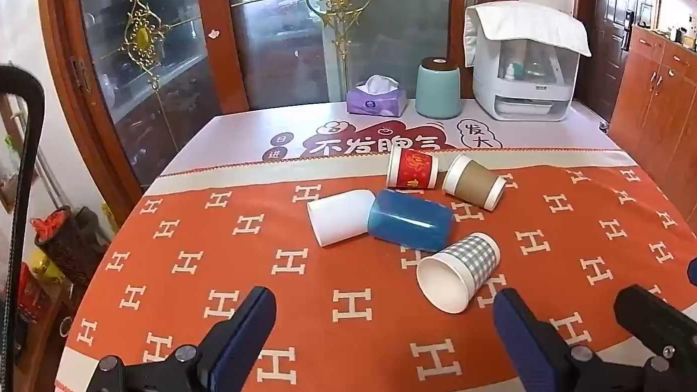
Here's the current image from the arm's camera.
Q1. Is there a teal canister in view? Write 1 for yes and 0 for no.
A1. 1

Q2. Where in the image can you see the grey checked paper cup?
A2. (x=459, y=271)

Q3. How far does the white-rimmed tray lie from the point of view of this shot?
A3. can't see any white-rimmed tray

